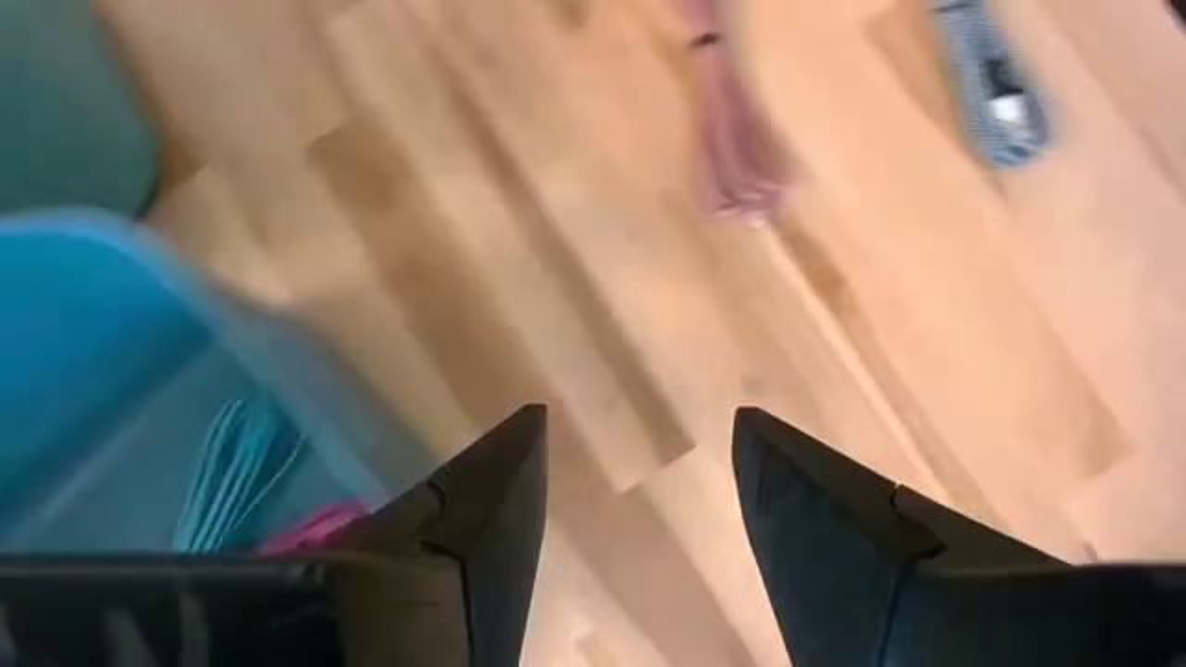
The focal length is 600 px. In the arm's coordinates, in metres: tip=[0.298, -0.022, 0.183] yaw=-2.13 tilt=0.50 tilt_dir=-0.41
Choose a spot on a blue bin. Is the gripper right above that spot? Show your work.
Blue bin: pixel (134, 349)
Going straight down, the gripper lands at: (650, 432)
Error right in the picture ≈ -0.220 m
Error up in the picture ≈ 0.037 m
Picture right, in the arm's axes = (cos(yaw), sin(yaw)) = (cos(-2.13), sin(-2.13)) = (-0.531, -0.848)
Picture up, in the arm's axes = (-sin(yaw), cos(yaw)) = (0.848, -0.531)
Move = error right × picture right + error up × picture up = -0.220 × (-0.531, -0.848) + 0.037 × (0.848, -0.531) = (0.148, 0.167) m
Goal = tip + move = (0.298, -0.022) + (0.148, 0.167) = (0.446, 0.145) m
Length of the move = √(0.148² + 0.167²) = 0.223 m
Lined up (within 0.02 m)? 0.223 ≥ 0.02, so no
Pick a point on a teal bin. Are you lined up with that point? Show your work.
Teal bin: pixel (80, 141)
Going straight down, the gripper lands at: (650, 432)
Error right in the picture ≈ -0.278 m
Error up in the picture ≈ 0.143 m
Picture right, in the arm's axes = (cos(yaw), sin(yaw)) = (cos(-2.13), sin(-2.13)) = (-0.531, -0.848)
Picture up, in the arm's axes = (-sin(yaw), cos(yaw)) = (0.848, -0.531)
Move = error right × picture right + error up × picture up = -0.278 × (-0.531, -0.848) + 0.143 × (0.848, -0.531) = (0.269, 0.160) m
Goal = tip + move = (0.298, -0.022) + (0.269, 0.160) = (0.567, 0.138) m
Length of the move = √(0.269² + 0.160²) = 0.313 m
Lined up (within 0.02 m)? 0.313 ≥ 0.02, so no
